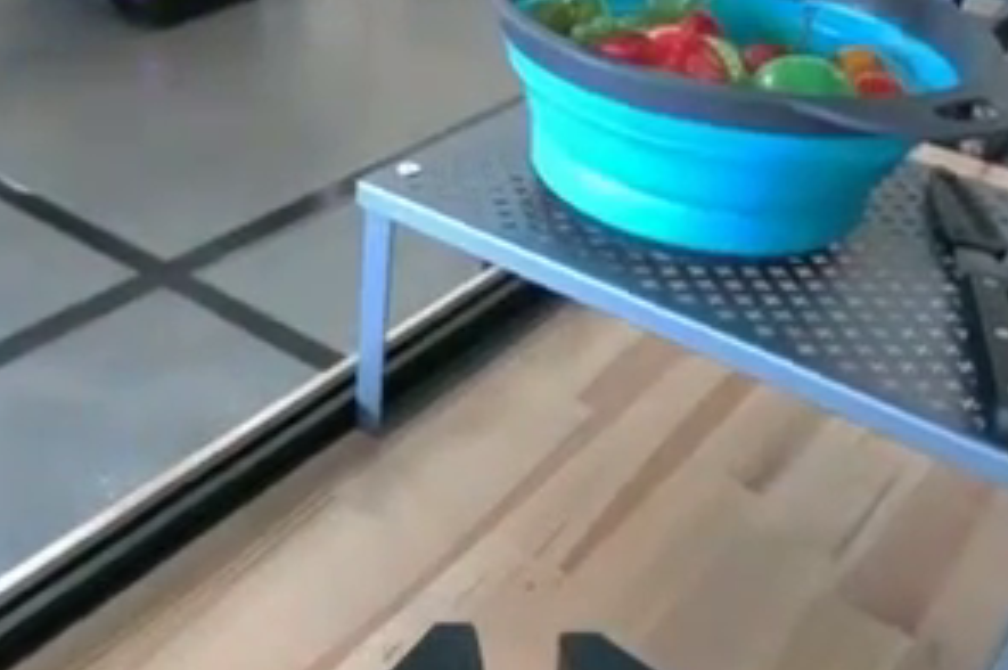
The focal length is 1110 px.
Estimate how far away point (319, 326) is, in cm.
222.9
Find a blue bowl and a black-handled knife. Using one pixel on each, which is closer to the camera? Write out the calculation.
Blue bowl: pixel (719, 169), depth: about 39.1 cm
Black-handled knife: pixel (961, 227), depth: about 46.7 cm
Comparison: 39.1 < 46.7
Closer to the camera: blue bowl
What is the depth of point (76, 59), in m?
3.244
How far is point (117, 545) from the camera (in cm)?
47.0
